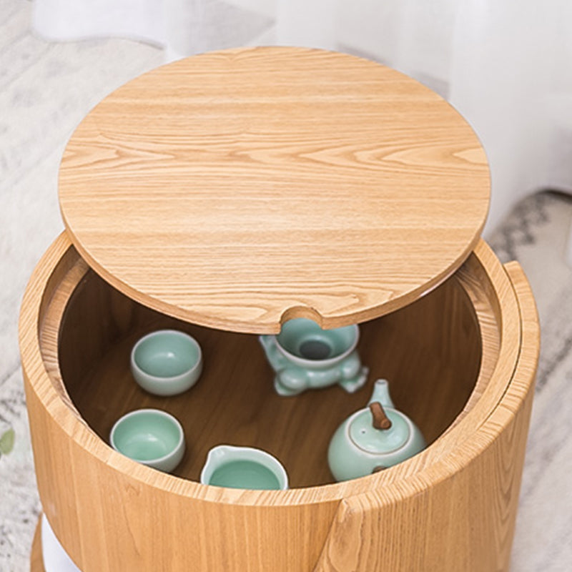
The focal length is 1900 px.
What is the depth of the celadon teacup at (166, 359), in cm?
184.1
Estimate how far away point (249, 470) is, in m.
1.693
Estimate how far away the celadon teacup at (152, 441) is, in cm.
177.5
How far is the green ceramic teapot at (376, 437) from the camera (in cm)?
171.4
